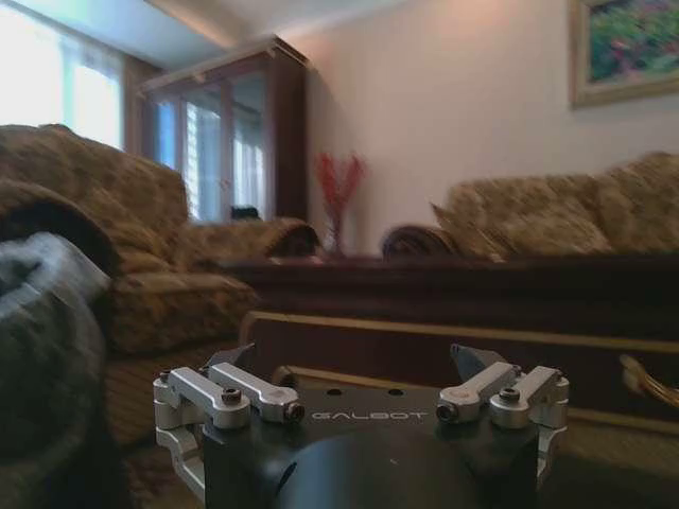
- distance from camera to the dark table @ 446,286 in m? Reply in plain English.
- The camera is 0.57 meters from the dark table @ 446,286.
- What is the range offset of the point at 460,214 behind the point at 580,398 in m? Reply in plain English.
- The point at 460,214 is 1.77 meters farther back.
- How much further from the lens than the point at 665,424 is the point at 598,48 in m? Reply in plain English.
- It's 1.78 meters deeper.
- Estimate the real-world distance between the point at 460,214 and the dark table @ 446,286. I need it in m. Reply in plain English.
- I get 1.81 meters.
